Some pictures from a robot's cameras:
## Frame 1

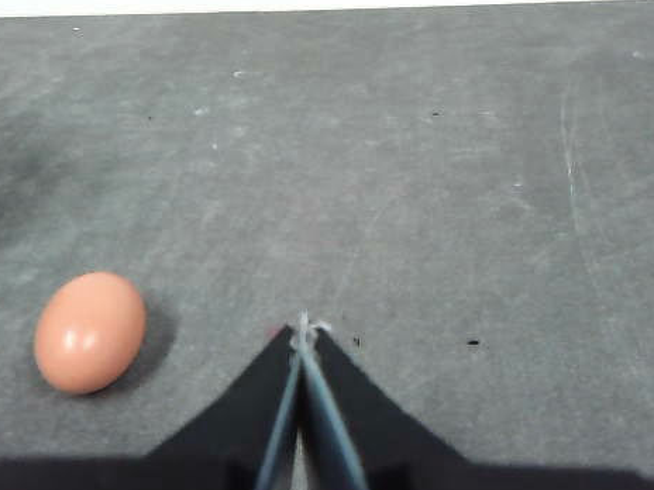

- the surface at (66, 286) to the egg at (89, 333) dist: 0.034 m
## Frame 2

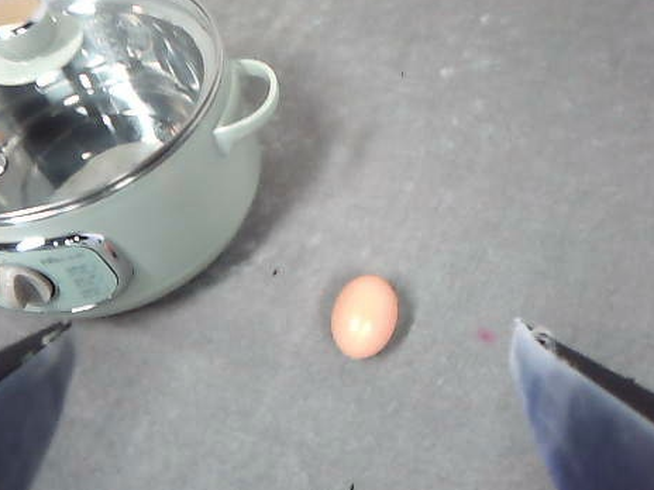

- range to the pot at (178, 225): 0.419 m
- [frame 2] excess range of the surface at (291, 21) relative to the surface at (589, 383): 0.537 m
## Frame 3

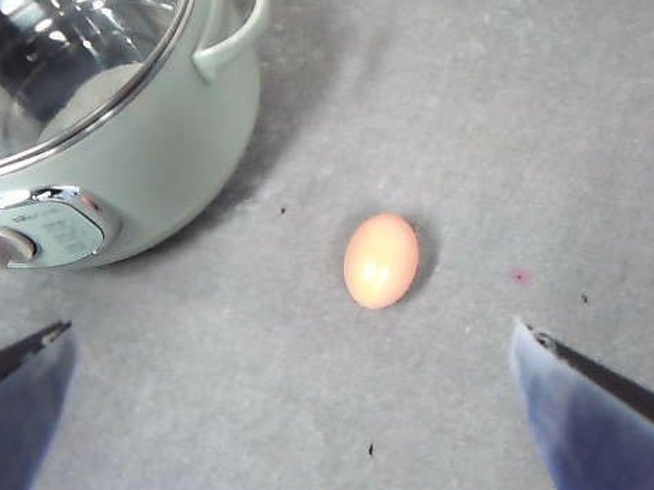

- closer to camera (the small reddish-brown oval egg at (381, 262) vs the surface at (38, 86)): the small reddish-brown oval egg at (381, 262)
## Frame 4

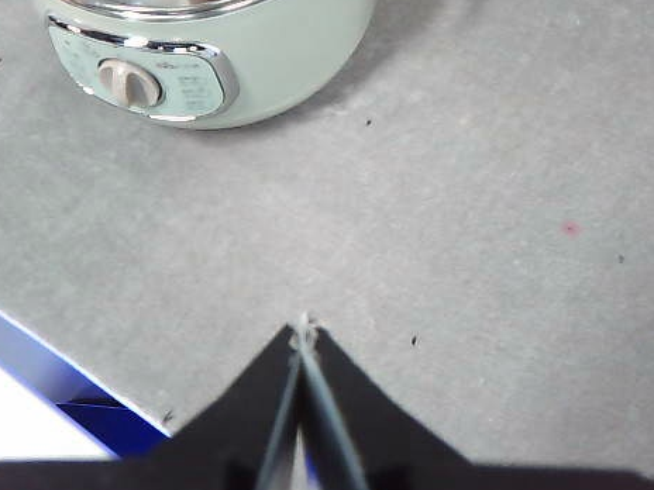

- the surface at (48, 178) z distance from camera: 0.457 m
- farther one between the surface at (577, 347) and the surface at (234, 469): the surface at (577, 347)
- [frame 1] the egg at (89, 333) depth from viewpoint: 0.258 m
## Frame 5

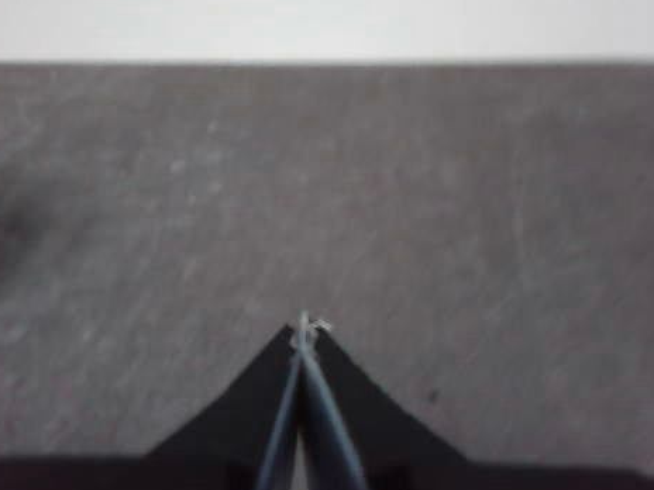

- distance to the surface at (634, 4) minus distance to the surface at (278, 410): 0.610 m
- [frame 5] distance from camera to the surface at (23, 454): 0.294 m
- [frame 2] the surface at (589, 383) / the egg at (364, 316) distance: 0.307 m
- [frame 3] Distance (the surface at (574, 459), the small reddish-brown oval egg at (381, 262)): 0.256 m
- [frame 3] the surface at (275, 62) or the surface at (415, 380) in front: the surface at (415, 380)
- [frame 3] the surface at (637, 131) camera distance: 0.404 m
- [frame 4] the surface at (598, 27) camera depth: 0.491 m
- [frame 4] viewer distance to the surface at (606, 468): 0.384 m
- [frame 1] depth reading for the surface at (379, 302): 0.315 m
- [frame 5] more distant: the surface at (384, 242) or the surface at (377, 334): the surface at (384, 242)
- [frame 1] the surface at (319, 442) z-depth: 0.104 m
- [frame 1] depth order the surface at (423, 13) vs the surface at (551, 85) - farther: the surface at (423, 13)
